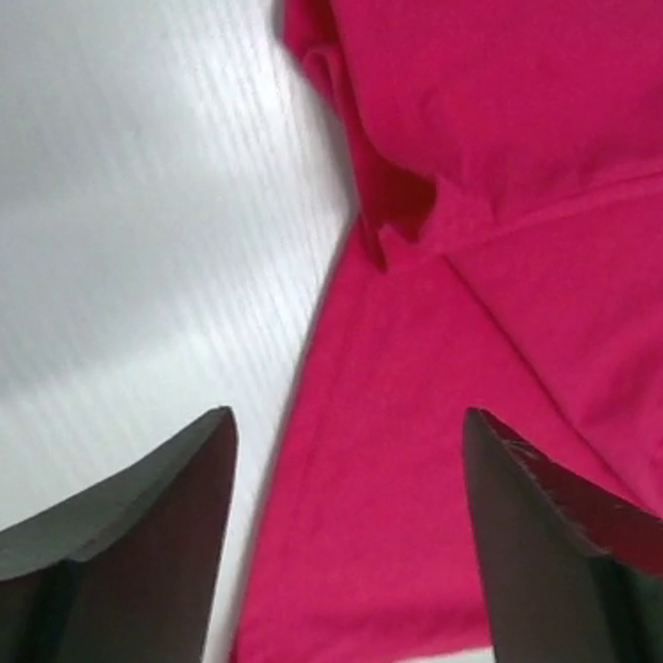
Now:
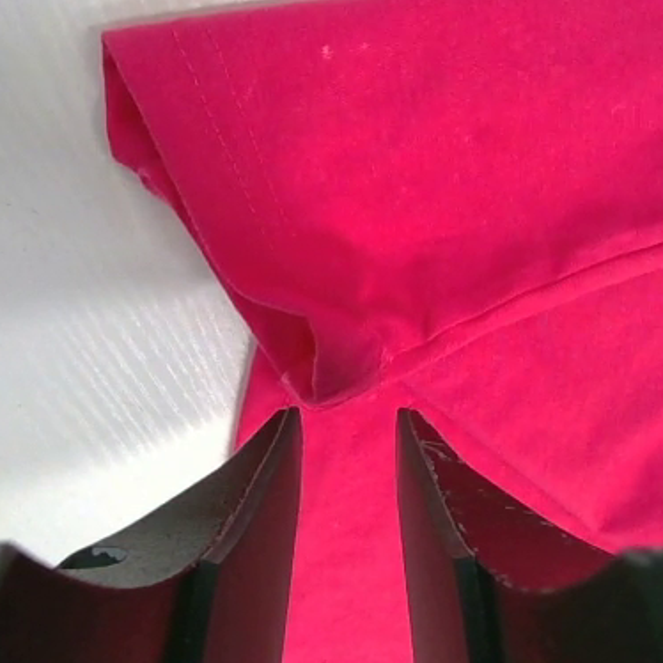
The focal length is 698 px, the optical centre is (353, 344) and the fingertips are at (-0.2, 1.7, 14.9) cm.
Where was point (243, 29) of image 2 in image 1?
out of view
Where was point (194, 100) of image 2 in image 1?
out of view
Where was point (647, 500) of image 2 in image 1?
[617, 399]
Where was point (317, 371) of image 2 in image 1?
[425, 225]
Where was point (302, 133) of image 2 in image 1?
[431, 39]
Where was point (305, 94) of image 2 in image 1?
[438, 8]
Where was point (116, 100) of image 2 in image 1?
out of view
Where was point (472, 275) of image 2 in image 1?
[527, 176]
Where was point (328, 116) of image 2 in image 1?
[449, 29]
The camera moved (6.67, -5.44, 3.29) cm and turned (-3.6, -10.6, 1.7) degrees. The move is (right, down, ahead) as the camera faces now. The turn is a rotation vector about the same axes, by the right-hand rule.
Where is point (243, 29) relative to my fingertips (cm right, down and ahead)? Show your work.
Match in image 1: out of view, so can't triangulate
Estimated depth: about 14.1 cm
Right of the camera = (x - centre x) * depth / focal length = (243 - 353) * 14.1 / 698 = -2.2 cm
Down from the camera = (y - centre y) * depth / focal length = (29 - 344) * 14.1 / 698 = -6.4 cm
Offset = (right, down, depth) - fingertips = (-2.2, -6.4, 14.1) - (-0.2, 1.7, 14.9) = (-2.0, -8.1, -0.8) cm
If I closed now, would that point be between the fingertips? no
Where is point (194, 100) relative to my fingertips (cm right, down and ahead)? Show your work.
Match in image 1: out of view, so can't triangulate
Estimated depth: about 14.2 cm
Right of the camera = (x - centre x) * depth / focal length = (194 - 353) * 14.2 / 698 = -3.2 cm
Down from the camera = (y - centre y) * depth / focal length = (100 - 344) * 14.2 / 698 = -5.0 cm
Offset = (right, down, depth) - fingertips = (-3.2, -5.0, 14.2) - (-0.2, 1.7, 14.9) = (-3.0, -6.7, -0.7) cm
If I closed now, would that point be between the fingertips? no
